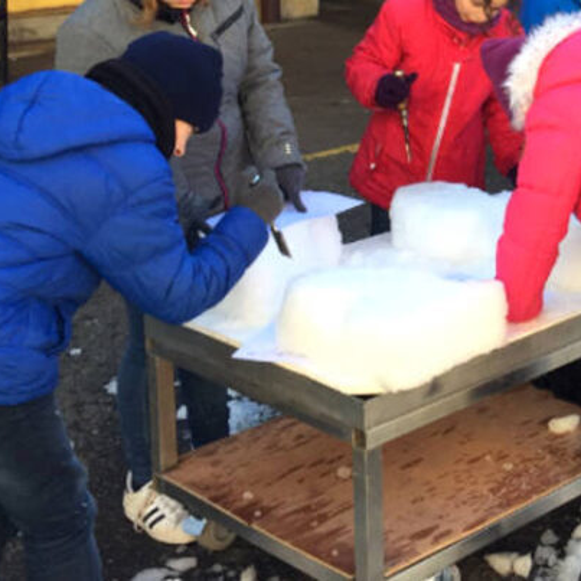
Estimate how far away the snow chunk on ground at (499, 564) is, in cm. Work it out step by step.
Endpoints: (483, 557), (519, 557)
Actual size ≈ 10.2 cm
Size in the image = 519 − 483 = 36 px
Focal length ≈ 1380 px
Depth = focal length × actual size ÷ size in the image = 1380 × 10.2 ÷ 36 = 391.0 cm
